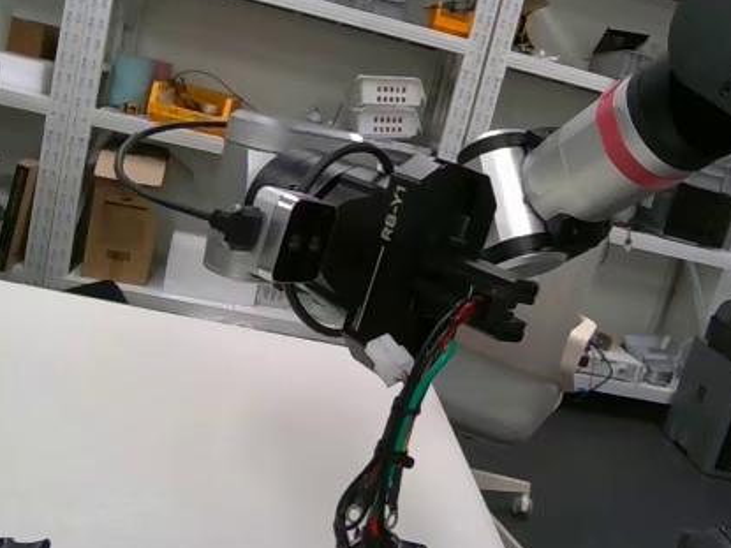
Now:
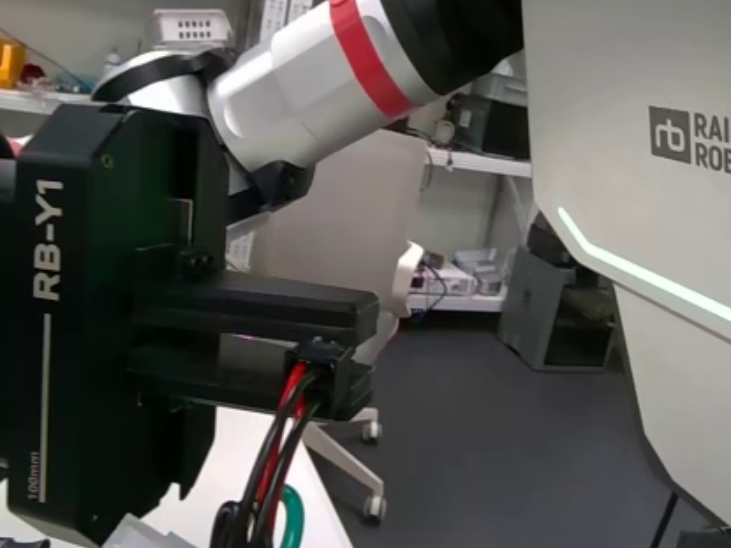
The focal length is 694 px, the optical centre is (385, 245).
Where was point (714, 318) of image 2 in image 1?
out of view
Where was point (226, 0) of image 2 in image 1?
[420, 69]
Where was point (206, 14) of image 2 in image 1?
[404, 81]
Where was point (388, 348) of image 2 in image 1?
[549, 422]
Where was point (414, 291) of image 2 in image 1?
[579, 370]
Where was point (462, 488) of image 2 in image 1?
out of view
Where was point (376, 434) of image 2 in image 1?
[526, 508]
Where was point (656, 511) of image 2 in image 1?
out of view
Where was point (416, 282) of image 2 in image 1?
[582, 361]
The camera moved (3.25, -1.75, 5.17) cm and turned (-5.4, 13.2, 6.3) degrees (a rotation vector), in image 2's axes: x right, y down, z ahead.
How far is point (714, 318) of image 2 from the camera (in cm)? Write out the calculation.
Same point in image 1: out of view, so can't triangulate
Estimated depth ~ 22.0 cm
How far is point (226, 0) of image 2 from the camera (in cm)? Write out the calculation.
Same point in image 1: (420, 69)
Lens distortion: small
With the camera's turn undone = (420, 69) rotated by (5.4, -13.2, -6.3) degrees = (233, -1)
Disparity in x = 233 - 226 = 7 px, too small to triangulate
Estimated depth ~ 291.9 cm
